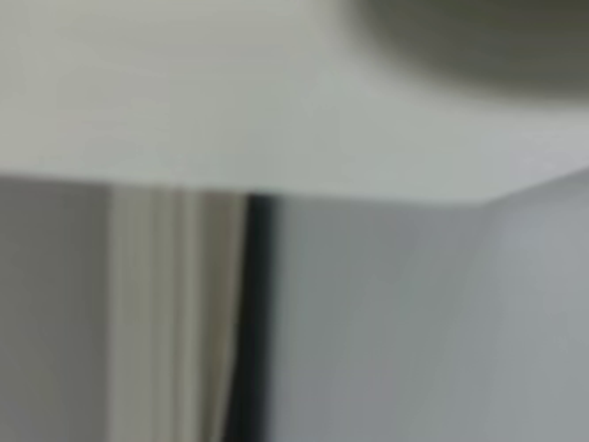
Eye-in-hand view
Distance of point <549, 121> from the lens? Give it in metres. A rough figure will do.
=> 0.53
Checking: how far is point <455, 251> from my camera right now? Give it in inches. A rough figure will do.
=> 31
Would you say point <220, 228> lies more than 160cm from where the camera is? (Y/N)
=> N
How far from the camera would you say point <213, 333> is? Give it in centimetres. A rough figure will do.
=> 120
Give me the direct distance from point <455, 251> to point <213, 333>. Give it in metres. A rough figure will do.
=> 0.46
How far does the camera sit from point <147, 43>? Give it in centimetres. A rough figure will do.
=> 42
